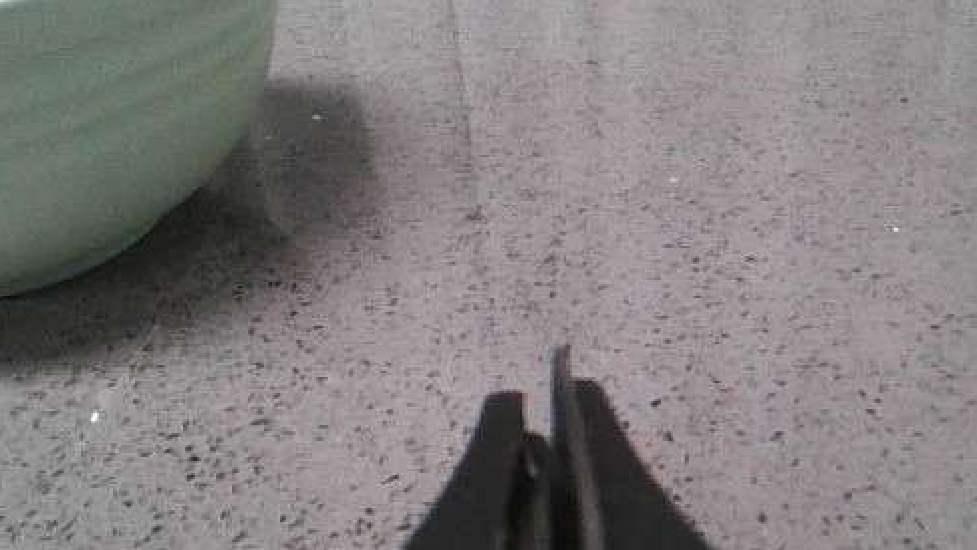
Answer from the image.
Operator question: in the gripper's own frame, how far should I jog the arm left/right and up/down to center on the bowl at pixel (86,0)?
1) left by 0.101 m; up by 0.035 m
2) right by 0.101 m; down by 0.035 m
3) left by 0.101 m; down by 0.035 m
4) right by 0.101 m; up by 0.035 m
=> 1) left by 0.101 m; up by 0.035 m
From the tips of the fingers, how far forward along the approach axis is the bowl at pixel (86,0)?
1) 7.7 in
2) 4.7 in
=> 2) 4.7 in
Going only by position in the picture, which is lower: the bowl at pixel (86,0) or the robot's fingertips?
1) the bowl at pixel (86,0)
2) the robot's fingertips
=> 2) the robot's fingertips
